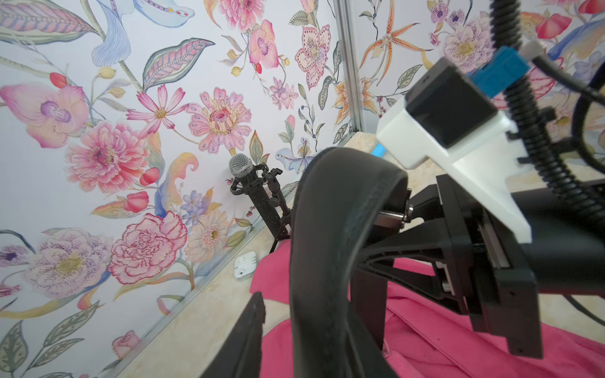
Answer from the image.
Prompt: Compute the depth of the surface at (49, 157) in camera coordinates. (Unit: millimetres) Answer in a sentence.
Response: The surface at (49, 157) appears at a camera distance of 327 millimetres.

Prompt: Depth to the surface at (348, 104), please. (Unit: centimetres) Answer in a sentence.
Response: Looking through the camera, the surface at (348, 104) is about 81.6 centimetres away.

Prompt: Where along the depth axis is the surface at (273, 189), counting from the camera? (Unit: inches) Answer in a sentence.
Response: The surface at (273, 189) has a depth from the camera of 17.0 inches.

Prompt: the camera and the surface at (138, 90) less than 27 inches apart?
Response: Yes

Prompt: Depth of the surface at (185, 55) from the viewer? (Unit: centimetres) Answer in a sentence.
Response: The distance from the camera to the surface at (185, 55) is 41.6 centimetres.

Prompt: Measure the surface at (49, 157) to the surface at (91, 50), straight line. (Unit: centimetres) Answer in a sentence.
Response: The distance separating the surface at (49, 157) and the surface at (91, 50) is roughly 16.9 centimetres.

